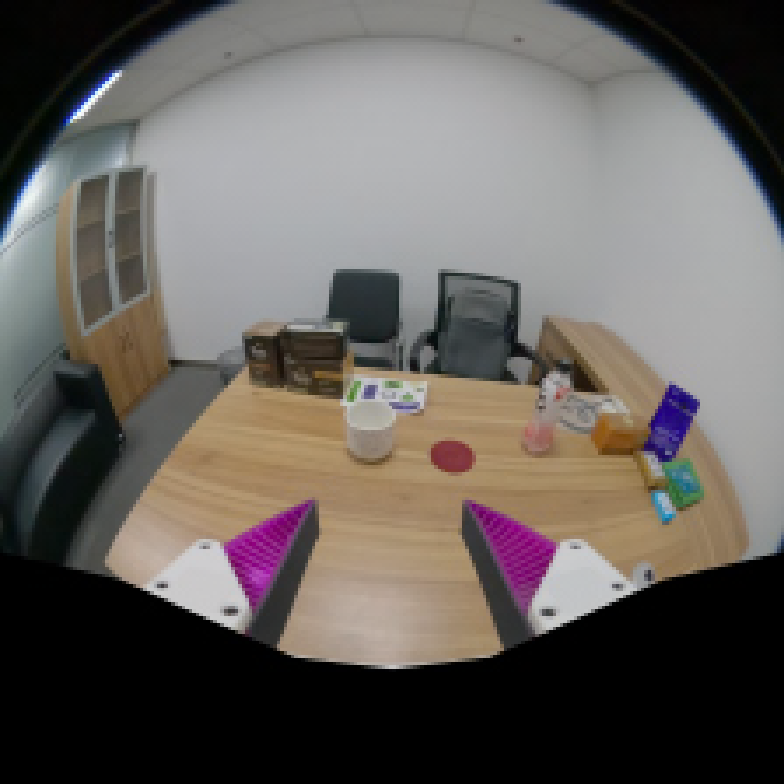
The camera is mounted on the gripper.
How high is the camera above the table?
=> It's 42.4 cm up.
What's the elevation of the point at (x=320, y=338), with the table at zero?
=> Its height is 15.3 cm.
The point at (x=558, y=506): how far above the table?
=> It's 0.0 cm up.
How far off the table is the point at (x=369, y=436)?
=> It's 7.6 cm up.
